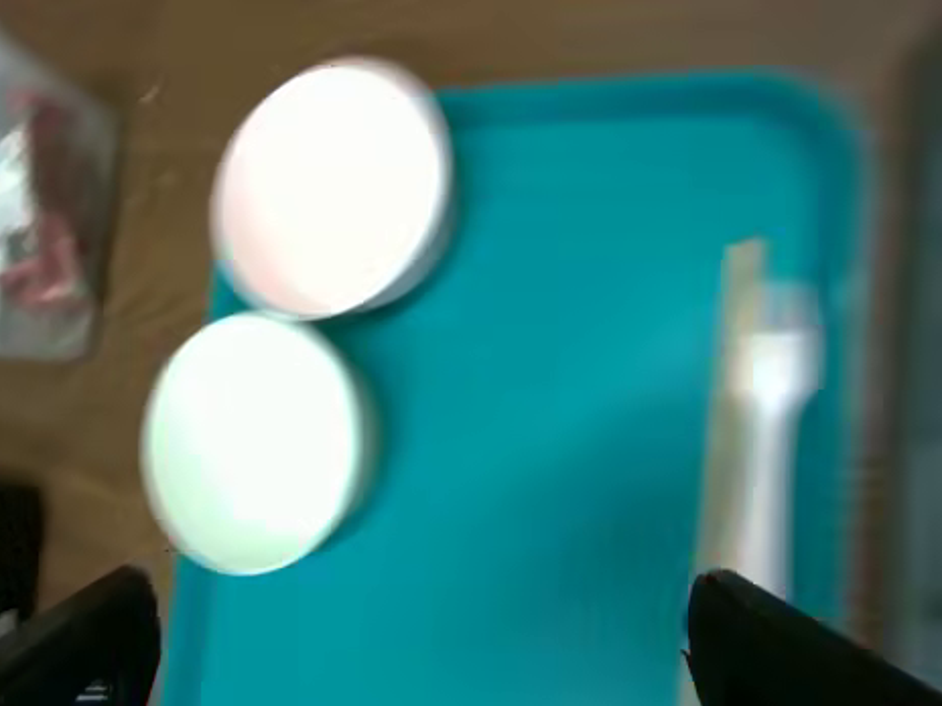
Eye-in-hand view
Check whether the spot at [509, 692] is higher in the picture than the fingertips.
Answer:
no
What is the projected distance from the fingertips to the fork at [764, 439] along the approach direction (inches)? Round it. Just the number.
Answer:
6
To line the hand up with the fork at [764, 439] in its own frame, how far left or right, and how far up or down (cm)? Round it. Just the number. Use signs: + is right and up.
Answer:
[+13, -6]
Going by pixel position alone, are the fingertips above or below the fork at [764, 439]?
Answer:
below
